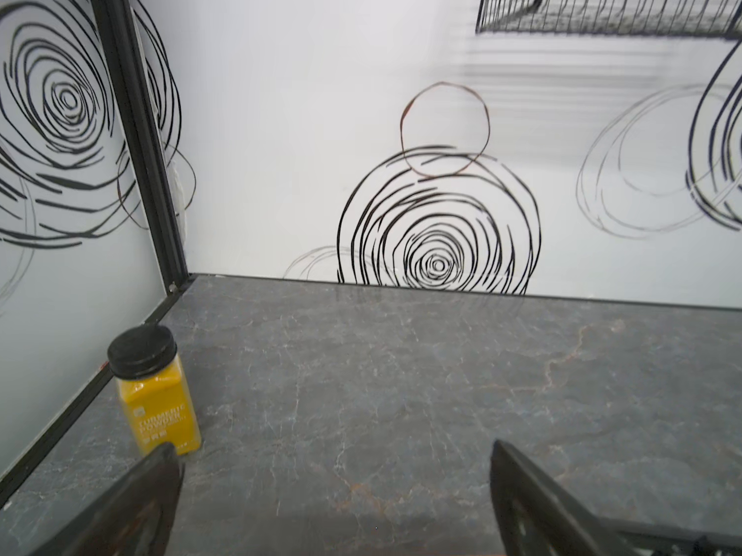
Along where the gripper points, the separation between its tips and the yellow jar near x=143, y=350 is 12.5 centimeters.
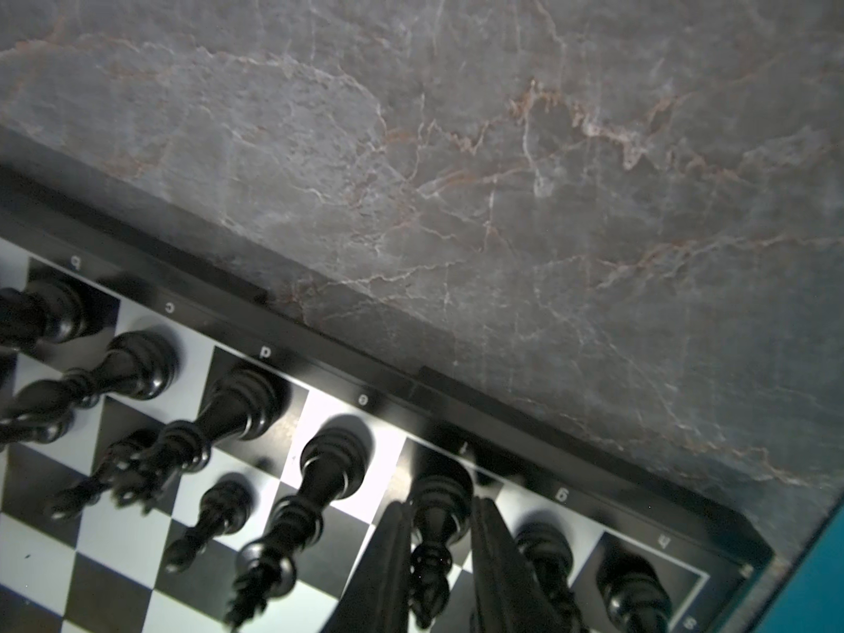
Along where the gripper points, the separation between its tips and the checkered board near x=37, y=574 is 1.8 centimeters.
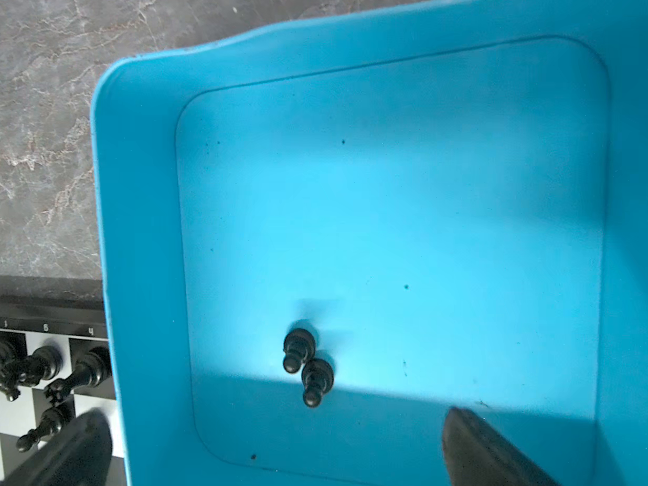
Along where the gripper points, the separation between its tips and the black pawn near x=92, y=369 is 7.5 centimeters.
